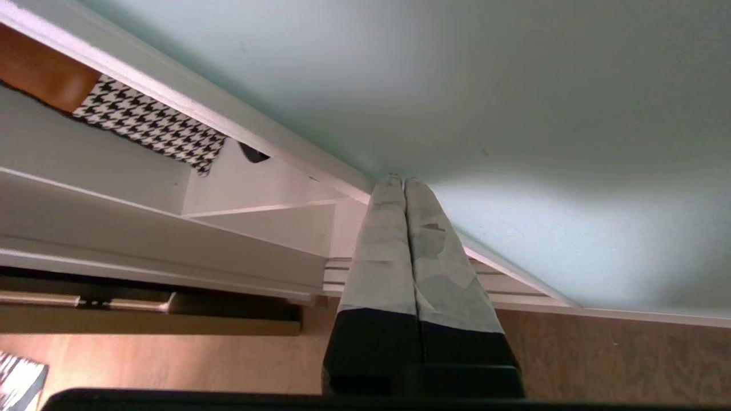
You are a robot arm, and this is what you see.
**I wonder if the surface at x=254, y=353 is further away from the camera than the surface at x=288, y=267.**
Yes

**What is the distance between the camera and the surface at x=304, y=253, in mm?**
Roughly 969 mm

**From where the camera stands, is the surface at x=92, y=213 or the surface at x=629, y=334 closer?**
The surface at x=92, y=213

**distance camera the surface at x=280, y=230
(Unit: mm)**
Roughly 893 mm

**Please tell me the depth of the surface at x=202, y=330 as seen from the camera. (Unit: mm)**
Roughly 847 mm

